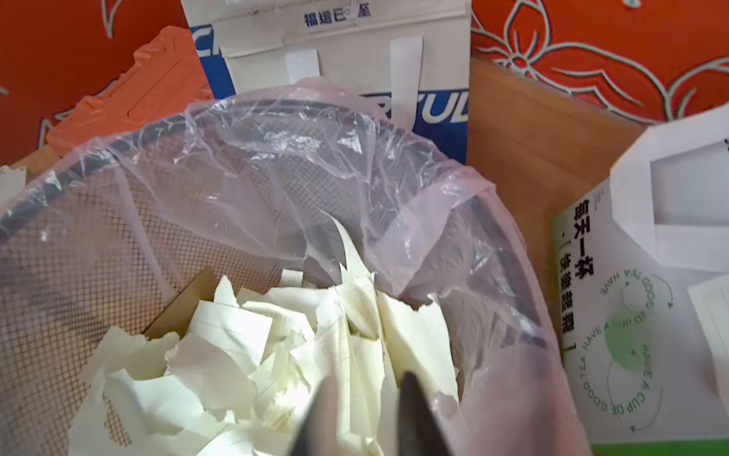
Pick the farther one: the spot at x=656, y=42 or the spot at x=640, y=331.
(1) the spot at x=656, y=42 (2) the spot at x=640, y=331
1
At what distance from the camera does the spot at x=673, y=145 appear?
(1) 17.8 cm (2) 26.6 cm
2
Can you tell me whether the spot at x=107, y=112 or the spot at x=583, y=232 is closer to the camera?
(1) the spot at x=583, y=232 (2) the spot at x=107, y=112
1
